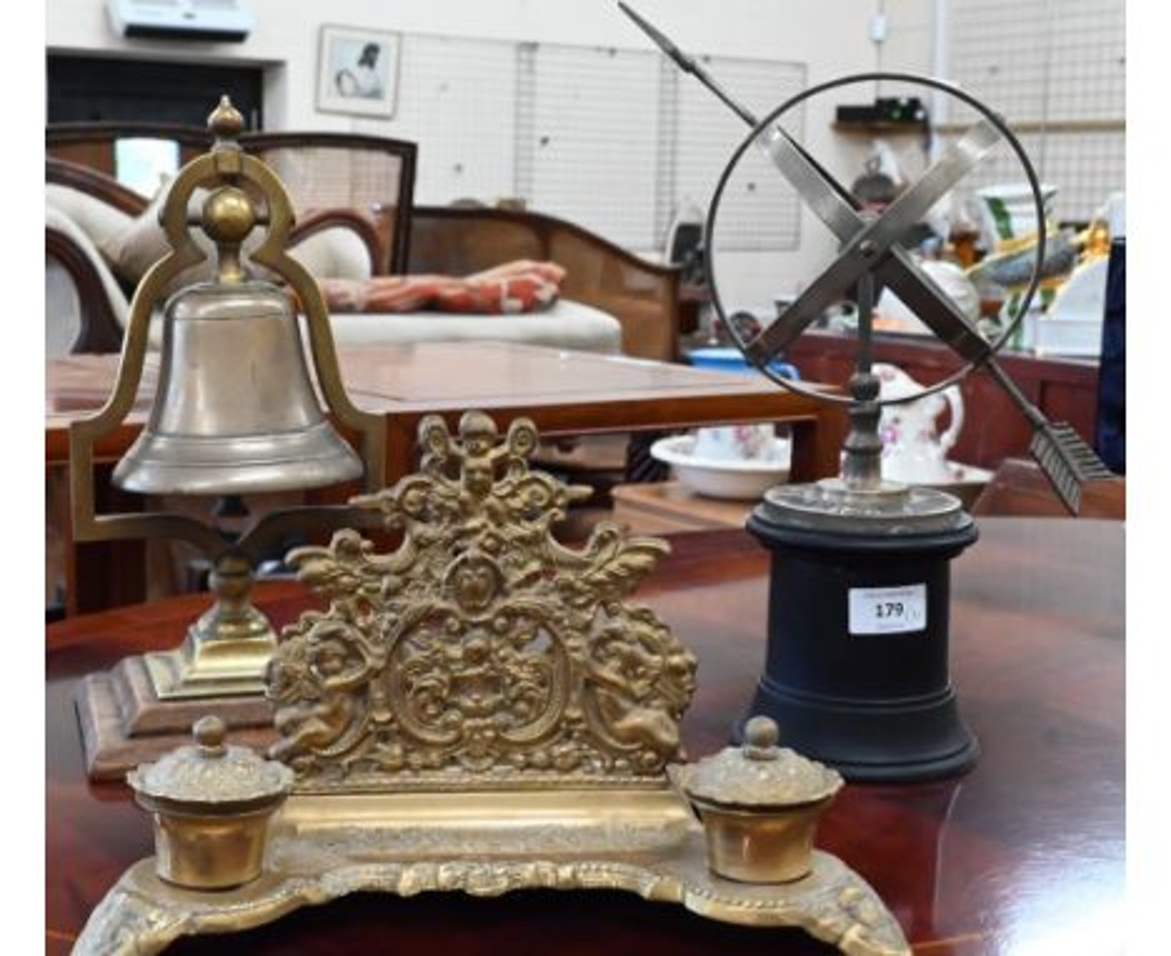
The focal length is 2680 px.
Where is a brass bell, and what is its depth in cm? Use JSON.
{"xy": [233, 394], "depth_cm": 127.5}
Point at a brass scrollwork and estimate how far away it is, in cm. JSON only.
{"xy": [476, 639], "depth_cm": 114.0}
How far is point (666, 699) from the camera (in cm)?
114.9
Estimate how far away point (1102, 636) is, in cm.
146.6
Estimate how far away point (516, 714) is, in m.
1.15
